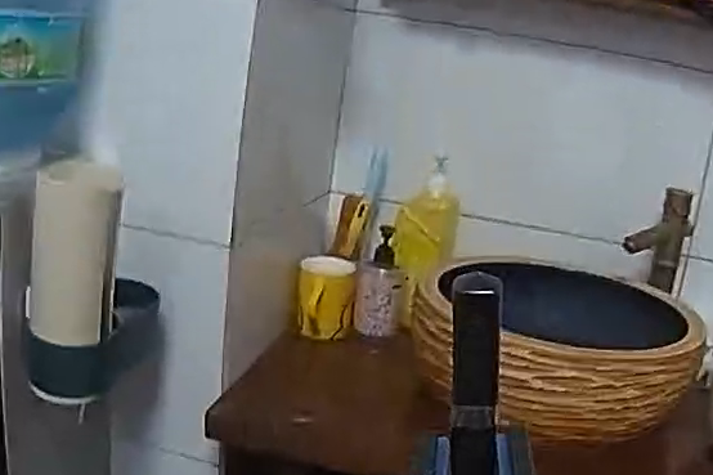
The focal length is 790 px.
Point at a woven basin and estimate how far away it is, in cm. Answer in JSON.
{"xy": [629, 370], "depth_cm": 86.4}
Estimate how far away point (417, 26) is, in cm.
121.2
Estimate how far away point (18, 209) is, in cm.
67.7
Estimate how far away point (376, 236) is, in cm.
127.9
